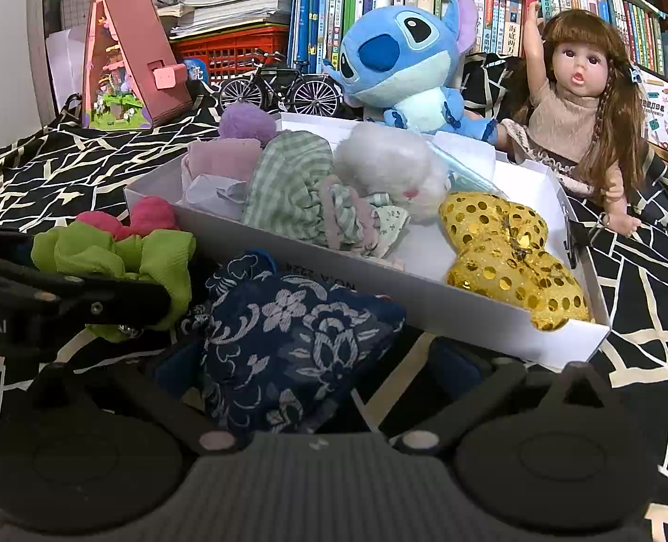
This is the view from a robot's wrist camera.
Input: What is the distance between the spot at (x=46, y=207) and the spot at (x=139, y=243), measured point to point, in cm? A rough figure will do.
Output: 21 centimeters.
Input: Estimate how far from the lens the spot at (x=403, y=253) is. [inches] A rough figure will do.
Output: 8 inches.
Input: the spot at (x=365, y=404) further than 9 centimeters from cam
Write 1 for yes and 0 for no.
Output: 1
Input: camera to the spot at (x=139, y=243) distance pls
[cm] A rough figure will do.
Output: 15 centimeters.
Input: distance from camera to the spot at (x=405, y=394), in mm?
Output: 139 millimeters.
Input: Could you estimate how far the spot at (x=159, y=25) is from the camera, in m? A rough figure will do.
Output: 0.41 meters.
